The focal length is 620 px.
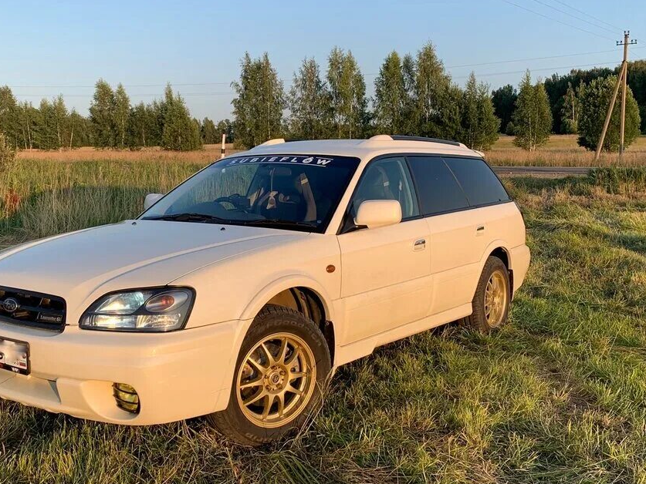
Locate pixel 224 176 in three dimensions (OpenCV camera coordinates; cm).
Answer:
(-74, -50, 465)

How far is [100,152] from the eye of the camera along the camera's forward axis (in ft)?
161

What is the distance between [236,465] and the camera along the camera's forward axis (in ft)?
10.0

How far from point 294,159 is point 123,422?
2.27m

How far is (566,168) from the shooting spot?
30.9m

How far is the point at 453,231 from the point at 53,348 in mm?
3081

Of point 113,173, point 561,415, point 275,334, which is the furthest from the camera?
point 113,173

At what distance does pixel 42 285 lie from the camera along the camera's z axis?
3.01 m

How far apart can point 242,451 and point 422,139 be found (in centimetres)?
317

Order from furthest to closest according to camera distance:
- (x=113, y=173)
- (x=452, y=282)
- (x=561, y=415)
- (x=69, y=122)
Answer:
(x=69, y=122) > (x=113, y=173) > (x=452, y=282) > (x=561, y=415)

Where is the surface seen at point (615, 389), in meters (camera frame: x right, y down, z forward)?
(1.95, 0.99, 4.22)

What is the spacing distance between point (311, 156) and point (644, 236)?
7729 millimetres

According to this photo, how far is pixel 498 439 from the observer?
3454 mm

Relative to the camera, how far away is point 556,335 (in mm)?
5520

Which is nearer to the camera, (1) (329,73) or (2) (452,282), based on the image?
(2) (452,282)

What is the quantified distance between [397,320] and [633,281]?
435 cm

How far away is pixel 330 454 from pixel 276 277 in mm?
956

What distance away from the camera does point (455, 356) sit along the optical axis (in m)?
4.68

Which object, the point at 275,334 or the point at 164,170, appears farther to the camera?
the point at 164,170

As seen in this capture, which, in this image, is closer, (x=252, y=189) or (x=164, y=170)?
(x=252, y=189)

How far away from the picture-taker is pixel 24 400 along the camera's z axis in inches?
114

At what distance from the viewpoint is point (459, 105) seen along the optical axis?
4667 centimetres

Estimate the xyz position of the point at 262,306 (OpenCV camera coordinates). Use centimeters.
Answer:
(-32, 34, 323)
